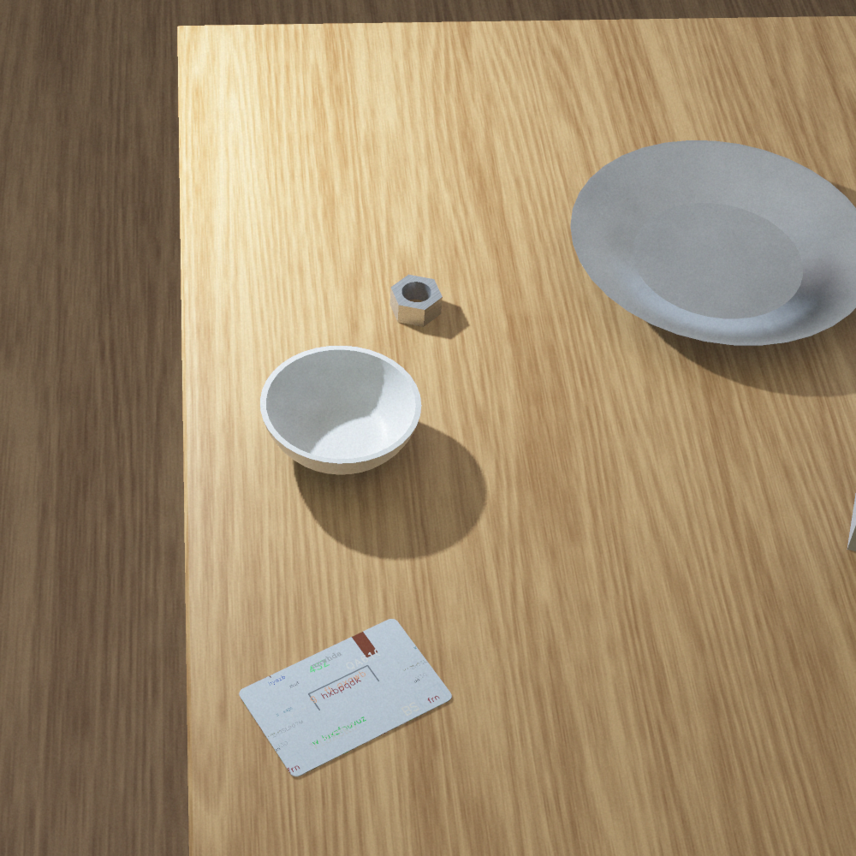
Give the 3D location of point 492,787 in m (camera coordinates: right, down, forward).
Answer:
(0.029, 0.162, 0.821)

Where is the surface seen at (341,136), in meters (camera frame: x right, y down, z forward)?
(-0.053, -0.181, 1.128)

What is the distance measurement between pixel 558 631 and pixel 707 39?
0.506m

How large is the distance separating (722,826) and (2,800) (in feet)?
2.883

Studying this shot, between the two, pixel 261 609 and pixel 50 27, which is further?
pixel 50 27

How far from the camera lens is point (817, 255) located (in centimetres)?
106.5

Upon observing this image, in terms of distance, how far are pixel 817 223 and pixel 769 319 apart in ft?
0.288

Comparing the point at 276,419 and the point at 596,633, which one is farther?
the point at 276,419

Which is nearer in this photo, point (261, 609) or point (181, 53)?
point (261, 609)

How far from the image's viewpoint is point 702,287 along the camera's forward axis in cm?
104.7

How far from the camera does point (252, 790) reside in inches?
32.04

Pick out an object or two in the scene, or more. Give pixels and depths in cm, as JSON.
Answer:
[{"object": "card", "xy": [344, 697], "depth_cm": 84.9}, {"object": "plate", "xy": [719, 242], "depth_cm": 107.3}]

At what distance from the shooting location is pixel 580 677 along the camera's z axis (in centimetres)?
86.4

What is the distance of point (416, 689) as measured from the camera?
854mm

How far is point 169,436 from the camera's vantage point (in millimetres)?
1815

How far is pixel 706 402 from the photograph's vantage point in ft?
3.250

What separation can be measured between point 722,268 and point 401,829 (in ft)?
1.356

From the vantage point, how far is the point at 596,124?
3.770 feet
